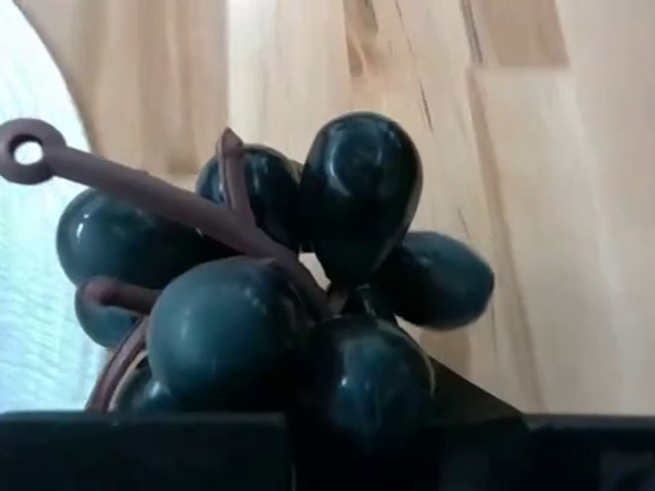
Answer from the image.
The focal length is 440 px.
**How far does the camera sit from the brown looped stem @ (90, 162)?**
2.7 inches.

**Work out how much farther pixel (66, 352) lies from the camera than pixel (251, 351) does.**
2.4 inches.

**which is nearer, pixel (513, 57) or pixel (486, 398)**
Pixel (486, 398).

**How far off is pixel (22, 310) from whoever took this picture?**
4.9 inches.

**Range to pixel (588, 225)?**
6.4 inches.

